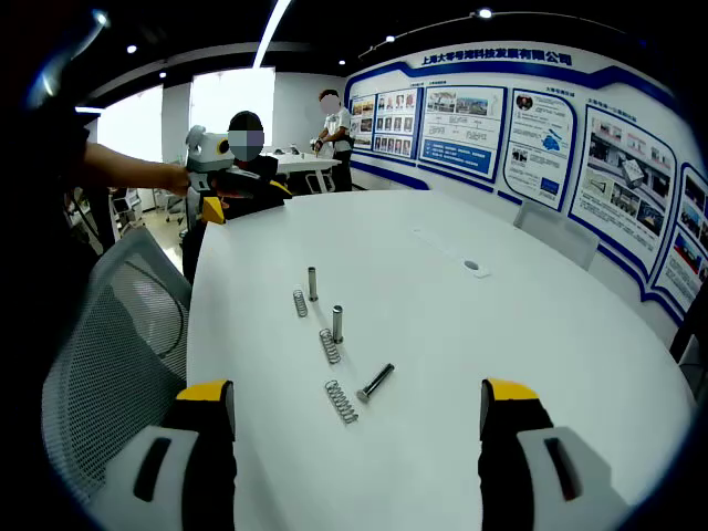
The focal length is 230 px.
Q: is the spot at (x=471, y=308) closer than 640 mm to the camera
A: yes
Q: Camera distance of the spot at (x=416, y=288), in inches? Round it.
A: 17 in
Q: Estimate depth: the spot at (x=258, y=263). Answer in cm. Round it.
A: 46 cm
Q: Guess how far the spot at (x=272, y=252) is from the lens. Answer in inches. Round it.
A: 20 in
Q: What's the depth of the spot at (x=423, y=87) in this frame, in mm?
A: 2273 mm
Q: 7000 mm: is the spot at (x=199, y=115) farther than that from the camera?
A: no
